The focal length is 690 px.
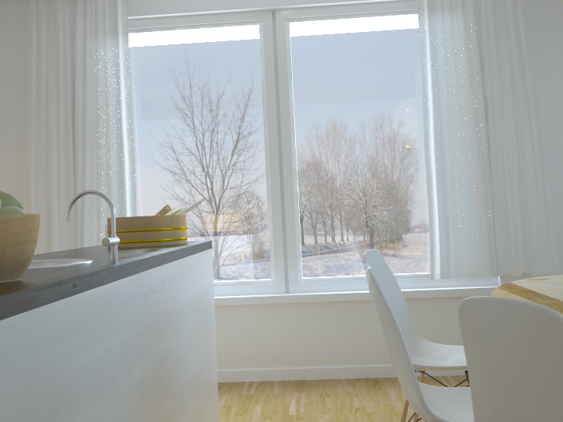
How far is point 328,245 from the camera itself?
463 cm

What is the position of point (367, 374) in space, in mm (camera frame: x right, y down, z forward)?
(550, 1041, 4517)

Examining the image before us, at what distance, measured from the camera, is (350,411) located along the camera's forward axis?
3.79 meters

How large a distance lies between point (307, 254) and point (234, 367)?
868 millimetres

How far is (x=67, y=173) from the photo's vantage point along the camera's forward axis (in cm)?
455

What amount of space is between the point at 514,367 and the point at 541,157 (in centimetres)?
344

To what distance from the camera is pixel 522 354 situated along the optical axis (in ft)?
4.02

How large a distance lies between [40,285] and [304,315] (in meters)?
3.31

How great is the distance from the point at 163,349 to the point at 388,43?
2.98m

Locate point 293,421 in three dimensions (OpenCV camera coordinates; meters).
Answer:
(0.06, 1.08, 3.65)

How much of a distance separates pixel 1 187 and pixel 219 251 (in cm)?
155

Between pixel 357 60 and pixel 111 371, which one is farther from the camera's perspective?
pixel 357 60

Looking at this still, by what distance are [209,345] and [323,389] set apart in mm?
1190

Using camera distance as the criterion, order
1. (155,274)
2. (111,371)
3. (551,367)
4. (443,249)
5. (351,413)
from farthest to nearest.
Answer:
(443,249) → (351,413) → (155,274) → (111,371) → (551,367)

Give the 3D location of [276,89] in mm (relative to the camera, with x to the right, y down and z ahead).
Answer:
(-37, -834, 4672)

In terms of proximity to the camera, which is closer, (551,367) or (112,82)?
(551,367)

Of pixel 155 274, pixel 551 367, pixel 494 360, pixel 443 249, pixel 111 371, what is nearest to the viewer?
pixel 551 367

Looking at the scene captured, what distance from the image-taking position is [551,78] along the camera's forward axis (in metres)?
4.47

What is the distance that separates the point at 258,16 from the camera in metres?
4.63

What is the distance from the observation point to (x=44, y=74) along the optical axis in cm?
458

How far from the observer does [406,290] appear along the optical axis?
447 cm

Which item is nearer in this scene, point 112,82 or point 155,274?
point 155,274

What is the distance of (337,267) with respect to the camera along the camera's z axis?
463cm
